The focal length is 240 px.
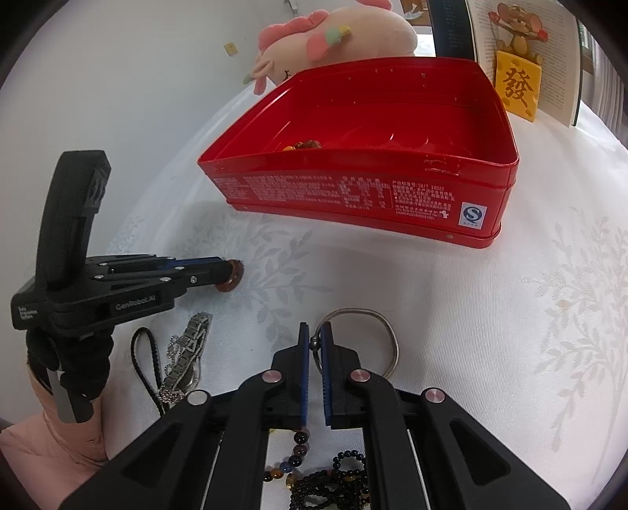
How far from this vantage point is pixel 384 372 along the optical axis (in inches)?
4.70

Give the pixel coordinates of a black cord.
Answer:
(145, 365)

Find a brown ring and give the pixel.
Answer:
(234,274)

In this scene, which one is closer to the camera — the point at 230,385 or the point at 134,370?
the point at 230,385

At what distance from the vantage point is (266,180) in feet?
0.566

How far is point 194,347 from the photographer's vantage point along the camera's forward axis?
0.164m

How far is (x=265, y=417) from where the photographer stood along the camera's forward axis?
0.208 feet

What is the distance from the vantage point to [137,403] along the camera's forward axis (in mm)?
164

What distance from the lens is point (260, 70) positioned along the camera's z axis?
0.293 meters

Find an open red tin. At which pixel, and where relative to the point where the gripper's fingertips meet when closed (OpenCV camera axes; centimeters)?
(353, 195), offset (2.4, -8.2, 1.9)

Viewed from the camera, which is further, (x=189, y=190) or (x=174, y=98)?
(x=174, y=98)

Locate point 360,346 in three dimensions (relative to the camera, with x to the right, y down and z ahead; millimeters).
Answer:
(27, 45, 132)

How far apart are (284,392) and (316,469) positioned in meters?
0.077

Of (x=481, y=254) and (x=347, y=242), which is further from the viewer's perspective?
(x=347, y=242)

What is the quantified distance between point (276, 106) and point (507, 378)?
35.2 cm

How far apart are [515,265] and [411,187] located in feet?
0.287

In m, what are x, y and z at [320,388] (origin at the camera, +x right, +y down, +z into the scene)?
(0.004, 0.071, 0.129)

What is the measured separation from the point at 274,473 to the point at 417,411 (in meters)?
0.102

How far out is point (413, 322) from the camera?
5.02 inches

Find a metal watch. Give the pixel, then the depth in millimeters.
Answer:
(192, 348), 164 millimeters

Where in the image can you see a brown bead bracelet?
(306, 144)

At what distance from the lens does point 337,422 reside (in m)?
0.066

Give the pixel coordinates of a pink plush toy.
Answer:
(334,39)
